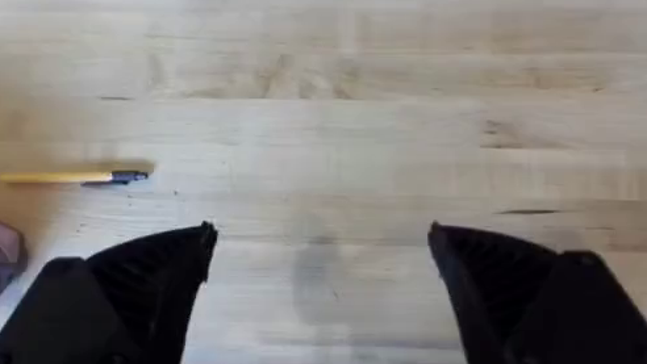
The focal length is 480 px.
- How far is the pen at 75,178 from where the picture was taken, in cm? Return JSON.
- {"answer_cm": 45.7}
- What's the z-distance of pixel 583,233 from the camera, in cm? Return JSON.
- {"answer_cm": 42.7}
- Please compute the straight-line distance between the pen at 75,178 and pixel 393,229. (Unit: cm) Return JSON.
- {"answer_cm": 30.5}
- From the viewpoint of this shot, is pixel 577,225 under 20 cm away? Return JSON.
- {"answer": false}
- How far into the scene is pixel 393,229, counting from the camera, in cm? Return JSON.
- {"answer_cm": 43.8}
